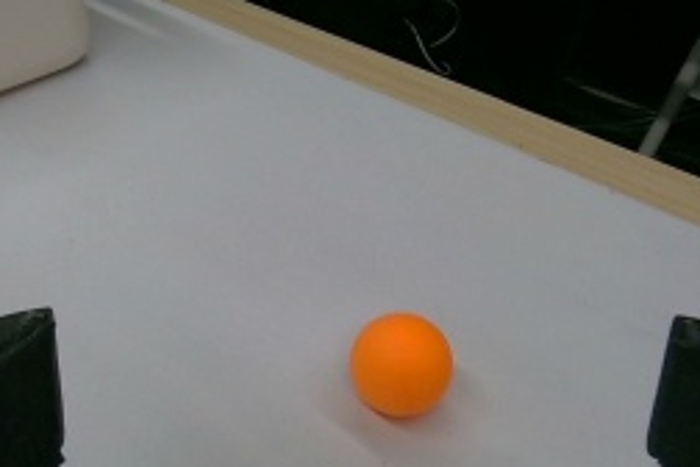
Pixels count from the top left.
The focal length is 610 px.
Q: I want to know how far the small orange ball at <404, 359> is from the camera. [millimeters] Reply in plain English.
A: The small orange ball at <404, 359> appears at a camera distance of 215 mm.
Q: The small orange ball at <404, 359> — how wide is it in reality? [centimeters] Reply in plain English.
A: Edge to edge, the small orange ball at <404, 359> spans 3.6 cm.
